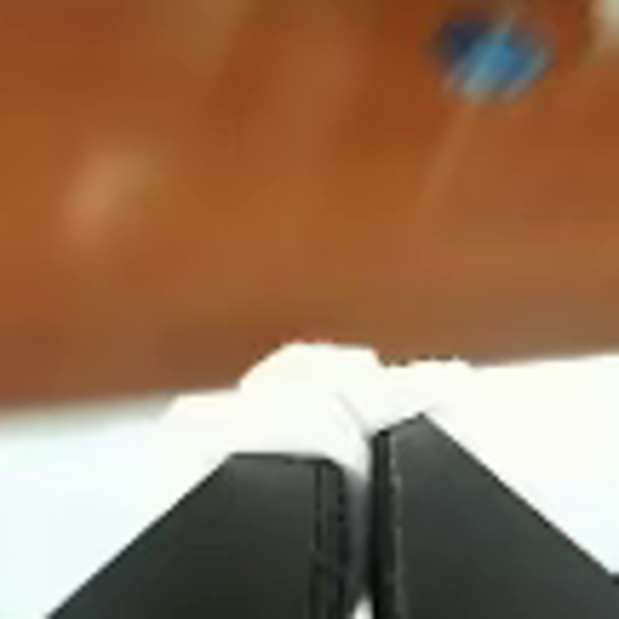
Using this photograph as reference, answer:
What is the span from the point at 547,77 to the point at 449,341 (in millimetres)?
965

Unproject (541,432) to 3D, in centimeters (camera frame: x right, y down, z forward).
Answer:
(16.7, 8.9, 99.2)

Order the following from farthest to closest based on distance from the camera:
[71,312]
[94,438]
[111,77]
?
[111,77] > [71,312] > [94,438]

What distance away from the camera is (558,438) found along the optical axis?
99.1cm

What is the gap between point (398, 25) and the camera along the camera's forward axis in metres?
3.052

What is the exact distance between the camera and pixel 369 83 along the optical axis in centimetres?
285.7

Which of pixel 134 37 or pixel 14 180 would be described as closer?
pixel 14 180

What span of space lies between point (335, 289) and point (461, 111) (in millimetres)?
677

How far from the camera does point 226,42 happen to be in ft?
9.338

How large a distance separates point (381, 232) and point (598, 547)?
161.1 centimetres

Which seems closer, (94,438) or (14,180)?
(94,438)

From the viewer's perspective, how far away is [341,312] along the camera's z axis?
7.628 ft

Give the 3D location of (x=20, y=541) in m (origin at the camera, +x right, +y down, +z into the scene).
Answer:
(-0.167, 0.134, 0.817)

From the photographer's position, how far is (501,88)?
2.963m

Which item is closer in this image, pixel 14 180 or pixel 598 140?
pixel 14 180

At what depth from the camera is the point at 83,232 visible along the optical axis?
233.0cm

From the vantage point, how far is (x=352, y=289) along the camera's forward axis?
2.378m

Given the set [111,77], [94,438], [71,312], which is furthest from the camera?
[111,77]

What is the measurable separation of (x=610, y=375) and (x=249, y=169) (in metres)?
1.575

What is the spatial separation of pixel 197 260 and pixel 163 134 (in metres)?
0.348

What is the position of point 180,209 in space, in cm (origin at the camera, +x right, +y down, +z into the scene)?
(-22.6, -17.7, 242.8)

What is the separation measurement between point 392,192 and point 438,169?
14.0 centimetres

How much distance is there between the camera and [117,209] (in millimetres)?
2390
